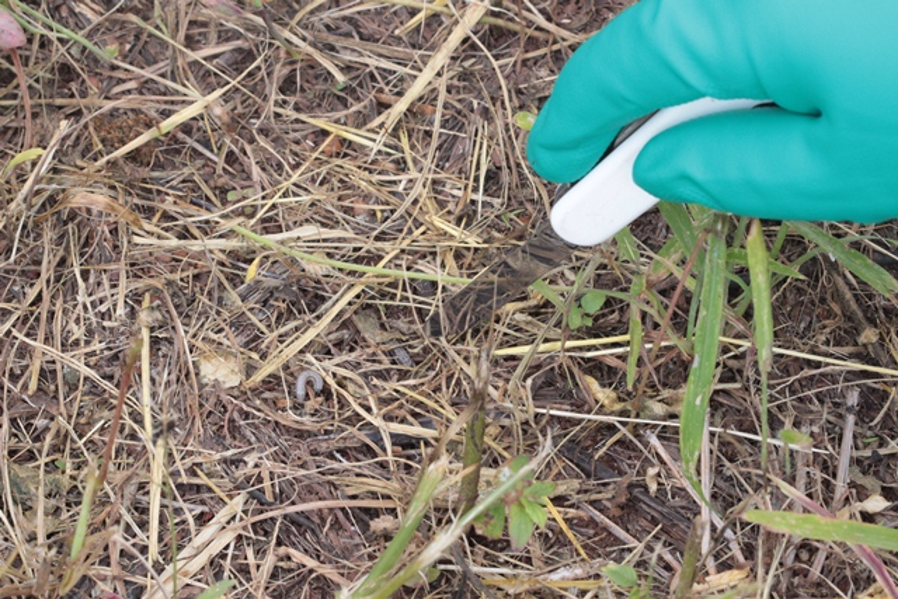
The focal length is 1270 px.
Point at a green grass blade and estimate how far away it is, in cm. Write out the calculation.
Location: (705, 351)
Endpoints: (693, 486), (721, 216)
Apparent size = √((721 - 693)² + (486 - 216)²) = 271 px
Physical size ≈ 5.9 cm
Distance from the camera = focal length · physical size / apparent size = 1270 · 5.9 / 271 = 27.6 cm
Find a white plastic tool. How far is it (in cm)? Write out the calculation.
Location: (615, 180)
Endpoints: (559, 236), (713, 98)
Apparent size = √((713 - 559)² + (236 - 98)²) = 207 px
Physical size ≈ 4.6 cm
Distance from the camera = focal length · physical size / apparent size = 1270 · 4.6 / 207 = 28.2 cm
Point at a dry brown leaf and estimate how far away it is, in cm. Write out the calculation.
Location: (97, 205)
Endpoints: (41, 215), (139, 216)
Apparent size = √((139 - 41)² + (216 - 215)²) = 98 px
Physical size ≈ 2.6 cm
Distance from the camera = focal length · physical size / apparent size = 1270 · 2.6 / 98 = 33.7 cm
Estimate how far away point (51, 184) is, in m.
0.346
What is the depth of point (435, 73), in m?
0.361
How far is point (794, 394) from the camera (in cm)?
33.2
